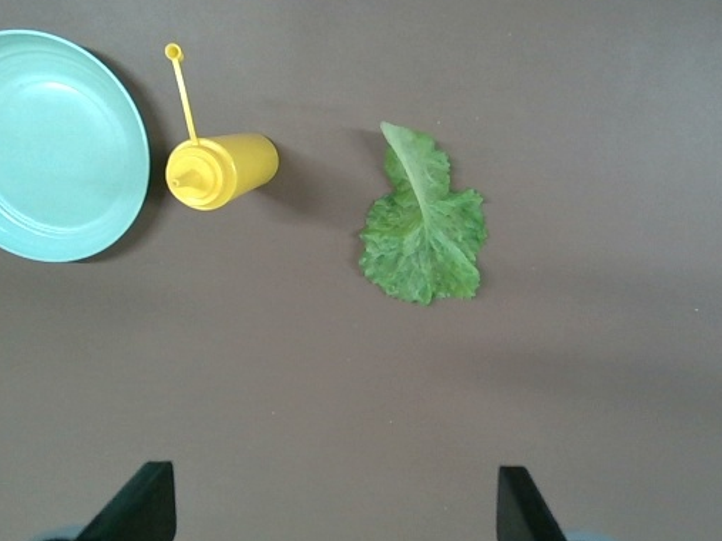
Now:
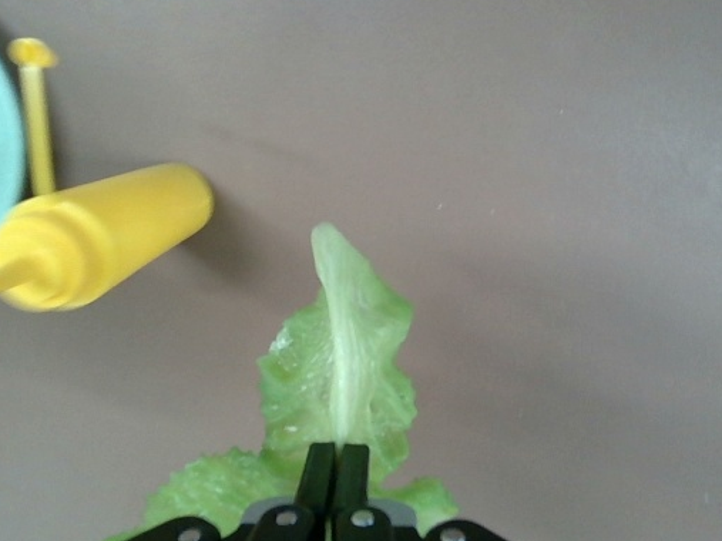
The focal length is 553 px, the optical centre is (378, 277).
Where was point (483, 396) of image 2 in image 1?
[499, 262]
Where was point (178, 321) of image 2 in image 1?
[267, 249]
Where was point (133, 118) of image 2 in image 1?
[214, 108]
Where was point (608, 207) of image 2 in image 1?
[558, 98]
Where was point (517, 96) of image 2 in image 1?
[475, 33]
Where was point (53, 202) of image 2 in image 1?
[199, 141]
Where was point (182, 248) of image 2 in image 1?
[261, 193]
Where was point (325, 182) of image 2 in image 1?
[353, 124]
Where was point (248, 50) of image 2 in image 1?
[284, 43]
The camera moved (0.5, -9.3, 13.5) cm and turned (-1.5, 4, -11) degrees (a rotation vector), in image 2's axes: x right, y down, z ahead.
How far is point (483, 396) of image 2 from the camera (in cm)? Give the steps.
Same point in image 1: (499, 262)
Lens distortion: small
Without the rotation = (499, 262) rotated by (1.5, -4, 11) degrees = (461, 267)
Disparity in y = 267 - 396 = -129 px
Pixels from centre = 267 - 277 = -10 px
Depth = (focal length · move down - pixels from centre · move ahead) / disparity = (553 · (-9.3) - (-10) · 13.5) / (-129) = (-5142.9 - (-135)) / (-129) = -5007.9 / (-129) = 38.8 cm
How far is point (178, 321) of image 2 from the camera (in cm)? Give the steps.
Same point in image 1: (267, 249)
Lens distortion: small
Without the rotation = (267, 249) rotated by (1.5, -4, 11) degrees = (235, 209)
Disparity in y = 209 - 321 = -112 px
Pixels from centre = 209 - 277 = -68 px
Depth = (focal length · move down - pixels from centre · move ahead) / disparity = (553 · (-9.3) - (-68) · 13.5) / (-112) = (-5142.9 - (-918)) / (-112) = -4224.9 / (-112) = 37.7 cm
